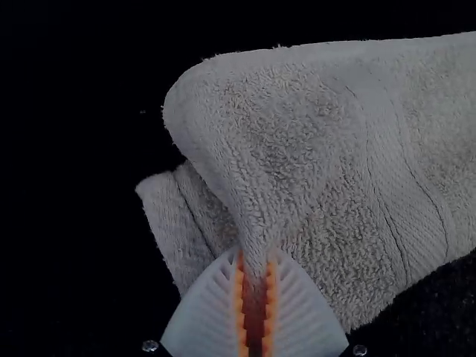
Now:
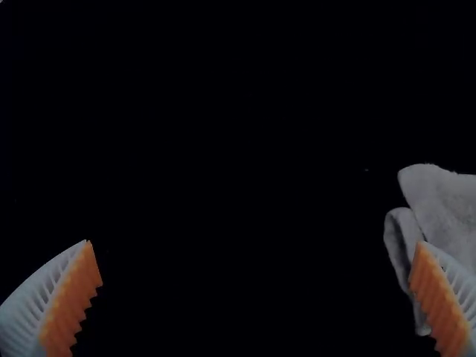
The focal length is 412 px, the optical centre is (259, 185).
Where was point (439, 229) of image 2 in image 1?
[215, 188]
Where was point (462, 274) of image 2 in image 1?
on the gripper
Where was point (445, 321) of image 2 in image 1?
on the gripper
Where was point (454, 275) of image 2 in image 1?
on the gripper
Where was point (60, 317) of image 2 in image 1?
on the gripper
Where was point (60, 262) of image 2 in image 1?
on the gripper
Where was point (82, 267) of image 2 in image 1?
on the gripper
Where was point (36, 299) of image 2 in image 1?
on the gripper
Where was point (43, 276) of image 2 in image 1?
on the gripper
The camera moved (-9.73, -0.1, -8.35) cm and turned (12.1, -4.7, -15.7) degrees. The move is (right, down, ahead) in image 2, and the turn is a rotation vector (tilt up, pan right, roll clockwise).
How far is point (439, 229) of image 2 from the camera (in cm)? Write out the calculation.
In image 1: (215, 188)
Lens distortion: too large to triangulate
Estimated depth ≈ 19.0 cm
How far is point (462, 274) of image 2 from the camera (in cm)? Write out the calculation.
In image 1: it moves with the camera, so can't triangulate
Estimated depth ≈ 10.0 cm
